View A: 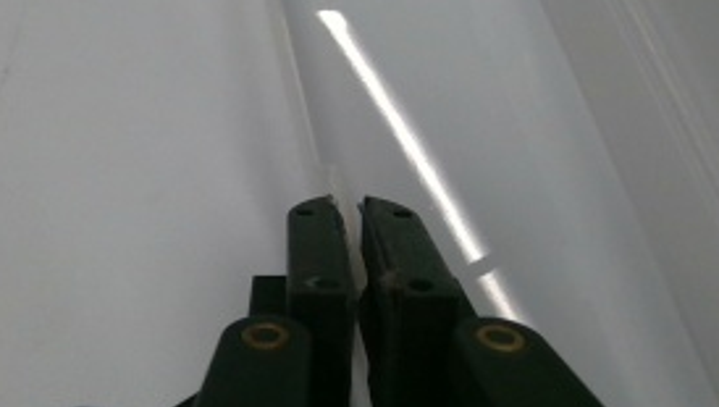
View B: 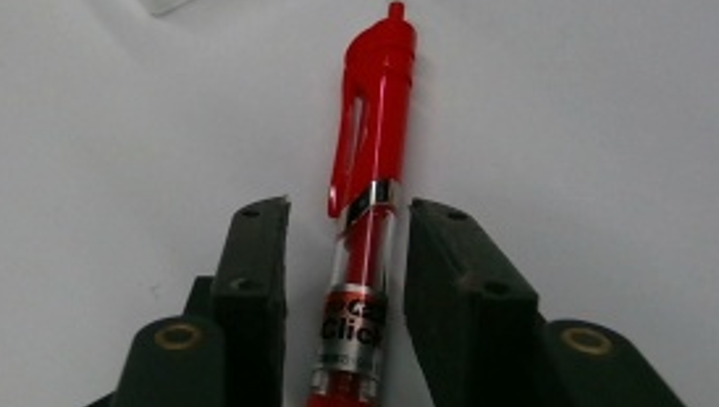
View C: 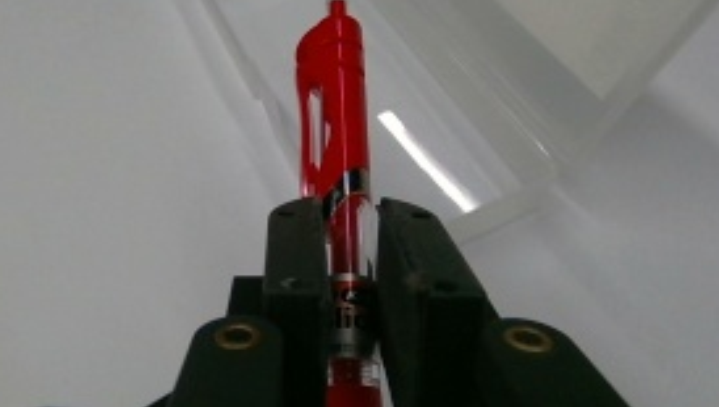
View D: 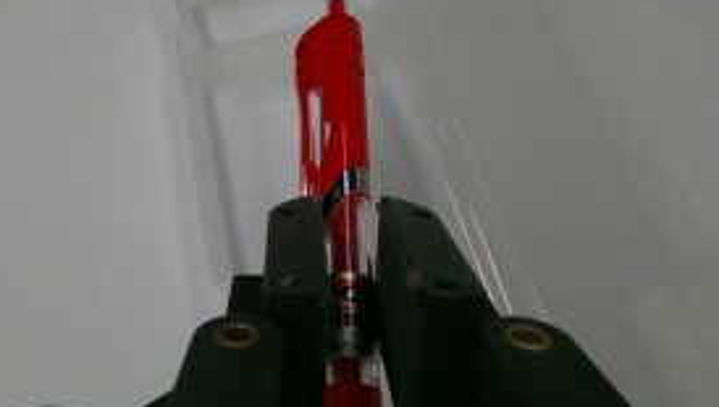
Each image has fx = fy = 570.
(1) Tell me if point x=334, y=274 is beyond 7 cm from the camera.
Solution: Yes.
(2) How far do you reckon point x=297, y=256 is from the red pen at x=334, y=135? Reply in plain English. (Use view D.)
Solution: Straight line: 4.3 cm.
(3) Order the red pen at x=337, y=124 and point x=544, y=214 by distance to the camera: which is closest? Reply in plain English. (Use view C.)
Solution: It's the red pen at x=337, y=124.
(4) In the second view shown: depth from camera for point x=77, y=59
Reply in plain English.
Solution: That's 14.1 cm.
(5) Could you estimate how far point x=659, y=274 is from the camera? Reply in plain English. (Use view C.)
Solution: About 18.7 cm.
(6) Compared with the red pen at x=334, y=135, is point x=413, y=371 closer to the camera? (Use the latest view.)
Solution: Yes.
